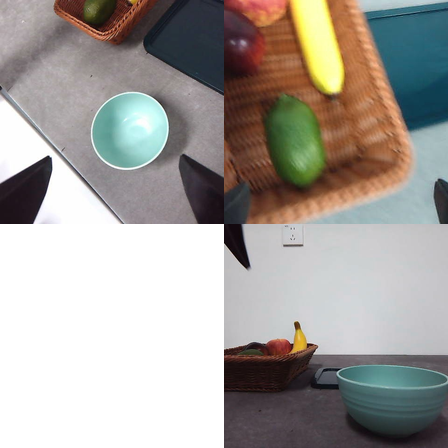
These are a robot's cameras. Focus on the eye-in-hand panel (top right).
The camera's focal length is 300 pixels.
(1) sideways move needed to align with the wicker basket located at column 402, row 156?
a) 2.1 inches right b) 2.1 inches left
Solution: a
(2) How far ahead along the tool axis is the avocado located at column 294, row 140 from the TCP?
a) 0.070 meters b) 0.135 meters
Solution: b
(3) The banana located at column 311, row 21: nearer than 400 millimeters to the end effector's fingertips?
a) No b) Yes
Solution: b
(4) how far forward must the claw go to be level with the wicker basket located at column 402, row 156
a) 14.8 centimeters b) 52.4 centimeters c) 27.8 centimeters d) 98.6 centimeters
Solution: a
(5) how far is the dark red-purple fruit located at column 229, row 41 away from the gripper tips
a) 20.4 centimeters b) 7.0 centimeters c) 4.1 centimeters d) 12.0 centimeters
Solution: a
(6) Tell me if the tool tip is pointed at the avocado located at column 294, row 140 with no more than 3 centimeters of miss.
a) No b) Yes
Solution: a
